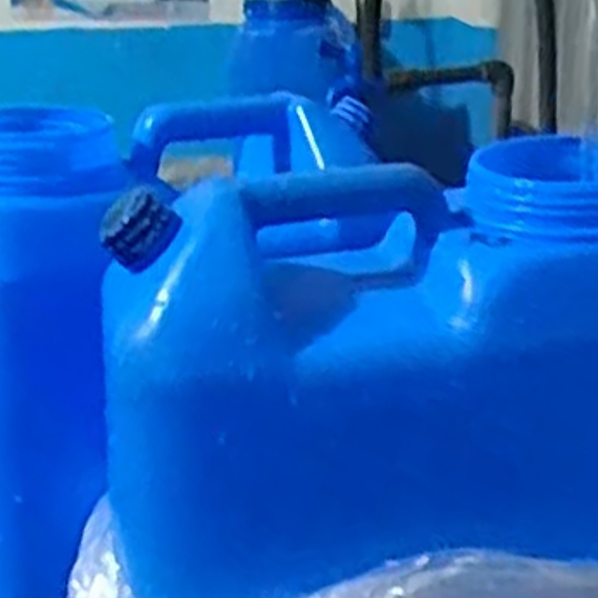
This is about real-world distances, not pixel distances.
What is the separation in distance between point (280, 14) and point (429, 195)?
95.5 cm

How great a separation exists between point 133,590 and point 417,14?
4.378 ft

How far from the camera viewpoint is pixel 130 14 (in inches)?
69.22

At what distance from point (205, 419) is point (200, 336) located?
4.0 centimetres

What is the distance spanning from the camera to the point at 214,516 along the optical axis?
56.4 centimetres

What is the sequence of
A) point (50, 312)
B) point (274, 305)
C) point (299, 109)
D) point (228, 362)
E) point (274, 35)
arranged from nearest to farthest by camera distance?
point (228, 362)
point (274, 305)
point (50, 312)
point (299, 109)
point (274, 35)

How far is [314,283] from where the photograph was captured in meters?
0.645

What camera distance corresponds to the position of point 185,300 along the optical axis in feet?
1.779

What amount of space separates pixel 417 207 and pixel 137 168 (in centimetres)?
21.7

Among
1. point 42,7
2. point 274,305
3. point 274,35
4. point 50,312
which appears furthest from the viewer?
point 42,7

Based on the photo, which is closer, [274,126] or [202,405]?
[202,405]

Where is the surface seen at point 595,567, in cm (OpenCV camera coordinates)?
(15.5, 14.0, 59.4)

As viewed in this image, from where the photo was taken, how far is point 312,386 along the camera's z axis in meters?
0.553

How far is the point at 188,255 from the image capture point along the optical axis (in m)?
0.548

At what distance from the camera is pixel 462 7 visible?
5.883 ft

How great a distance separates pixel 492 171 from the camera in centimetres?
60.6

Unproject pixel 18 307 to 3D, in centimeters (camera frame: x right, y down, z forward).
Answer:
(-16.9, 0.5, 68.0)

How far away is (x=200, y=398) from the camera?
54.3cm

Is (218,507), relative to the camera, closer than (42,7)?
Yes

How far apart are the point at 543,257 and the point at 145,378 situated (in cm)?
20.5

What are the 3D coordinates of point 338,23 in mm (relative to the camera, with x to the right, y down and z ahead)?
(55, -384, 1547)

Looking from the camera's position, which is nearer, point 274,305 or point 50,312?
point 274,305

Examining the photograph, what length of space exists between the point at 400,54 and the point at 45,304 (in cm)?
116.0
